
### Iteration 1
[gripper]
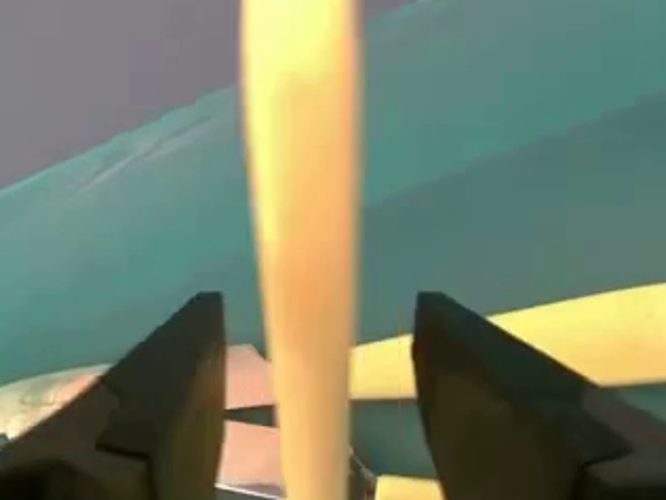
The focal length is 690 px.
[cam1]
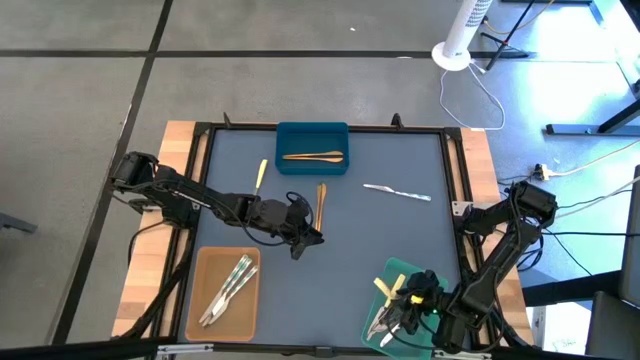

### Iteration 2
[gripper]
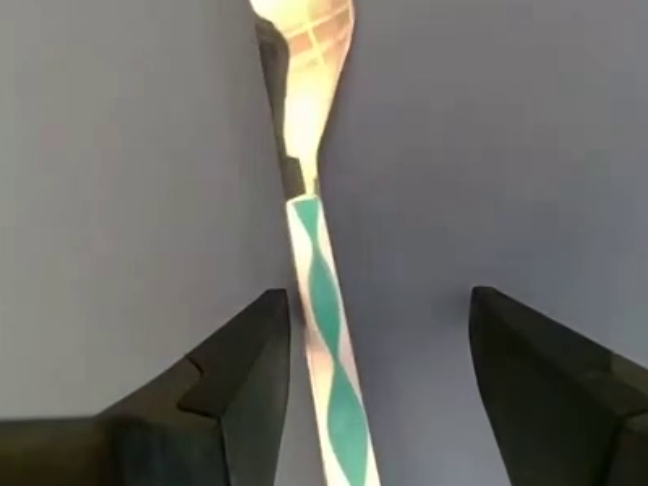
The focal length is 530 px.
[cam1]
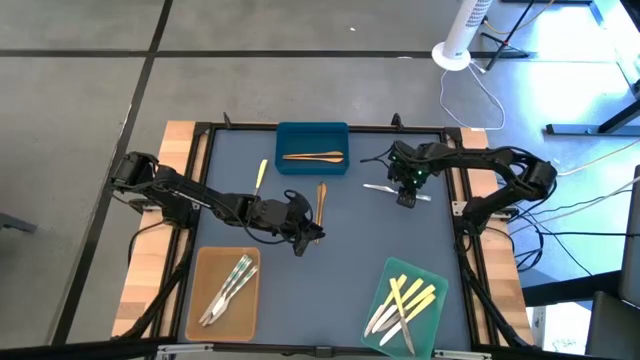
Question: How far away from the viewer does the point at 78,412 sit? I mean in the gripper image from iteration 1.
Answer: 65 millimetres

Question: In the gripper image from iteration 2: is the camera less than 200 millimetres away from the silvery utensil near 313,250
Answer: Yes

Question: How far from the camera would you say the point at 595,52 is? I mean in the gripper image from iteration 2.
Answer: 97 millimetres

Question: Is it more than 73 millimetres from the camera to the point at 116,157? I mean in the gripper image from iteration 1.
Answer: Yes

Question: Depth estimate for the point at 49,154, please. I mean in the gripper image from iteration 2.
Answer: 107 millimetres

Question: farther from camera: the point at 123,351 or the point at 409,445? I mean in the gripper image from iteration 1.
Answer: The point at 123,351

